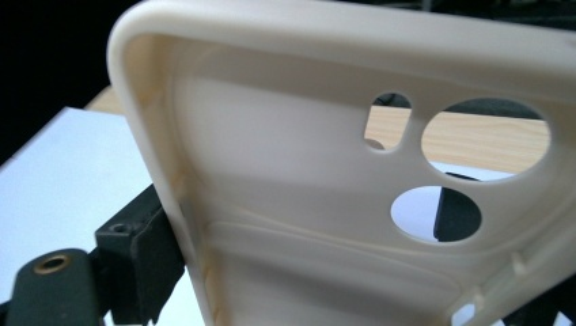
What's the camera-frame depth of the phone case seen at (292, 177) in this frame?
Around 7.1 centimetres.
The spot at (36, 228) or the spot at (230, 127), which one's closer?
The spot at (230, 127) is closer.
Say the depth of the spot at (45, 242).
It's 36.5 centimetres away.
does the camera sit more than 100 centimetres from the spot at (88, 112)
no
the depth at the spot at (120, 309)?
Maybe 7.1 centimetres.
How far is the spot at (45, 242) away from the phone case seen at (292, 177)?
Roughly 43.4 centimetres in a straight line.
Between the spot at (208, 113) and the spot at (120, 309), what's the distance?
roughly 5.2 centimetres
